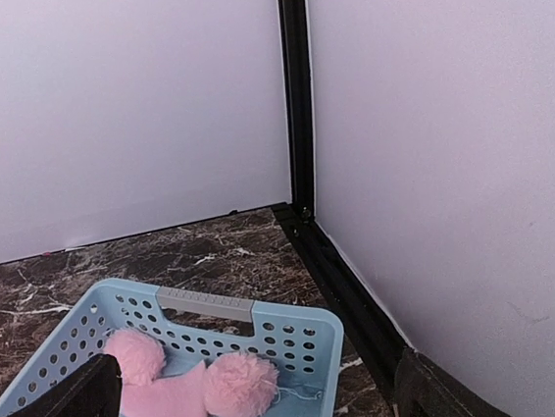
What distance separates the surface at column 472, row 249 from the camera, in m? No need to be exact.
Around 0.23 metres

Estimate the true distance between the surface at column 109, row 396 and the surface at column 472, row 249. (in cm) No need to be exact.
Around 25 centimetres

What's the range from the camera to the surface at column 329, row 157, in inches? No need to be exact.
Around 18 inches

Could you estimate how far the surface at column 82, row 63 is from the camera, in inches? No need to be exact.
Around 15 inches

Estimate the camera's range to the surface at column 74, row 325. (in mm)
Around 223 millimetres

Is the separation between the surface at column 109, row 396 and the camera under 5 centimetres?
No

